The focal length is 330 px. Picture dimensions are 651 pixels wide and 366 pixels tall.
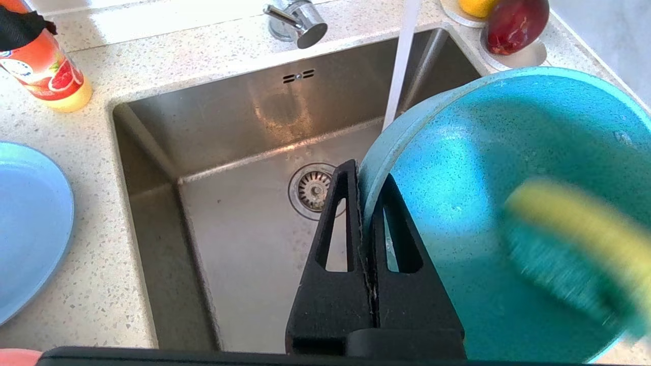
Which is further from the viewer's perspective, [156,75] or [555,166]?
[156,75]

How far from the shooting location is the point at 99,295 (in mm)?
305

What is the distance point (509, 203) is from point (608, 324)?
0.062m

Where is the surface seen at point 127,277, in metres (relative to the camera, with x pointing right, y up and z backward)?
(-0.190, -0.083, -0.315)

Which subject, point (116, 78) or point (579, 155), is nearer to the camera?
point (579, 155)

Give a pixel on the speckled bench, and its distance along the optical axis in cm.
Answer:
(101, 284), 30.9 cm

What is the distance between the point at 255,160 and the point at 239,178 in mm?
46

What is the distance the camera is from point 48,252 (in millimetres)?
303

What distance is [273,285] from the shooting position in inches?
21.46

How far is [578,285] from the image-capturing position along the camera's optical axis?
0.451ft

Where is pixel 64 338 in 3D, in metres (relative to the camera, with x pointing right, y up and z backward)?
(-0.229, -0.128, -0.287)

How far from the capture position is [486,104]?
14.5 centimetres

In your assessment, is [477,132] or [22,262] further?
[22,262]

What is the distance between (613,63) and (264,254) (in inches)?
22.88

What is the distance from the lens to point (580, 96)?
11.9 centimetres

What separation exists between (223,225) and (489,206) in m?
0.491

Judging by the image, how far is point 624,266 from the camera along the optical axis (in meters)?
0.127

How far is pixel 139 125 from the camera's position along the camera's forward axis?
0.455m
